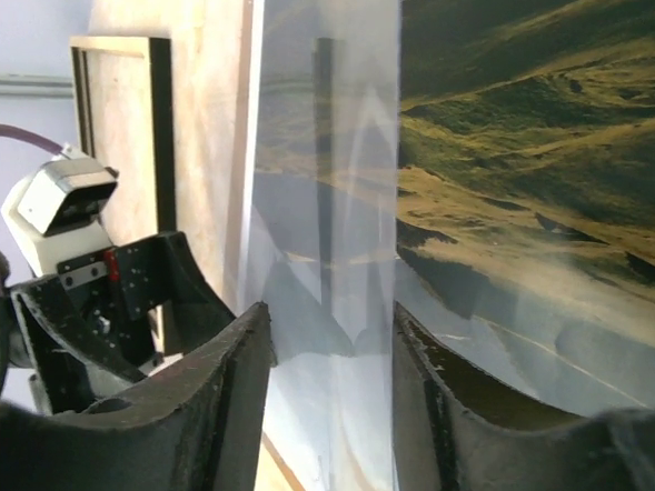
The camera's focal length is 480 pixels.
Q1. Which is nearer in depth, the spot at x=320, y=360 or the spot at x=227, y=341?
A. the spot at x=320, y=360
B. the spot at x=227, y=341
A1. B. the spot at x=227, y=341

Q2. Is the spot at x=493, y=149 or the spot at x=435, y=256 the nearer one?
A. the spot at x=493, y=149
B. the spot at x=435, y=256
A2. A. the spot at x=493, y=149

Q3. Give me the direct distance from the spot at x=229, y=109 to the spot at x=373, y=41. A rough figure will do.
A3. 7 in

